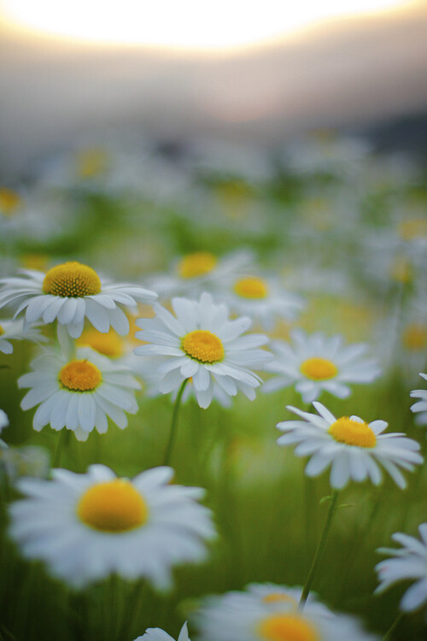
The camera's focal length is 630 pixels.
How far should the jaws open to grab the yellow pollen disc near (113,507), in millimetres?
roughly 18 mm
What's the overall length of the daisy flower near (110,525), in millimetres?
Around 51 mm long.
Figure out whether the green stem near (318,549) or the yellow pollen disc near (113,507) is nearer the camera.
Should be the yellow pollen disc.
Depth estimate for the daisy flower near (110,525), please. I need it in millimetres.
Depth: 159 mm.
